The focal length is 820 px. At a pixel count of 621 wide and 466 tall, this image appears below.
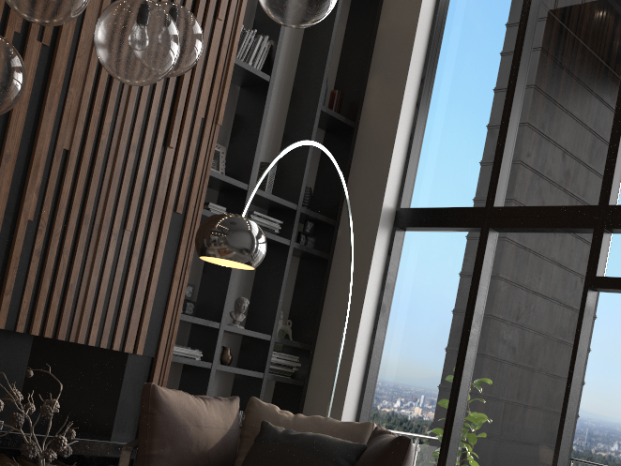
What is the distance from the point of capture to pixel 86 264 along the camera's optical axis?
4935mm

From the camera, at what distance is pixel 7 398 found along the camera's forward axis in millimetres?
2396

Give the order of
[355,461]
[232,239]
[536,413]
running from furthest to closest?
[536,413] > [355,461] > [232,239]

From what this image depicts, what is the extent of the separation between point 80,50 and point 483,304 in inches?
124

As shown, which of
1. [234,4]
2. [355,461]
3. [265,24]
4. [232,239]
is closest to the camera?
[232,239]

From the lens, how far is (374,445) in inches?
156

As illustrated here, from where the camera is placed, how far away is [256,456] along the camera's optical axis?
4.24 meters

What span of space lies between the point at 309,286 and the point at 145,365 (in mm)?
1831

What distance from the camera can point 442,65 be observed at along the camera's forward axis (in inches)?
266

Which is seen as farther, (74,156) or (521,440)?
(521,440)

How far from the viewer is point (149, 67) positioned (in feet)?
7.66

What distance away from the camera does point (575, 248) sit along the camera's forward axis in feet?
18.0

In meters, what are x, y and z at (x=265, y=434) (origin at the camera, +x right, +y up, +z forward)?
(-0.25, -1.09, 4.34)

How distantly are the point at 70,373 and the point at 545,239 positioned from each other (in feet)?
10.8

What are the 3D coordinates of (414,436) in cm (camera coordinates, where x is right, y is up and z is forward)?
(77, -150, 595)

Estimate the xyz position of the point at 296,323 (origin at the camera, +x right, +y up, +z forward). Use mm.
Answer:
(-111, -738, 6681)

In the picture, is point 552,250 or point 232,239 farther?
point 552,250

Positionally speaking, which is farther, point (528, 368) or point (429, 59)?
point (429, 59)

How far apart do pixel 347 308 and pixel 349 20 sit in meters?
2.94

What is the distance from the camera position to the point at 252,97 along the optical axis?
6.26 metres

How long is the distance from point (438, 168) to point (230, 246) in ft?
10.8

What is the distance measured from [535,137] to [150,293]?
291cm

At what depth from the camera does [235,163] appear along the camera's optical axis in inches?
244
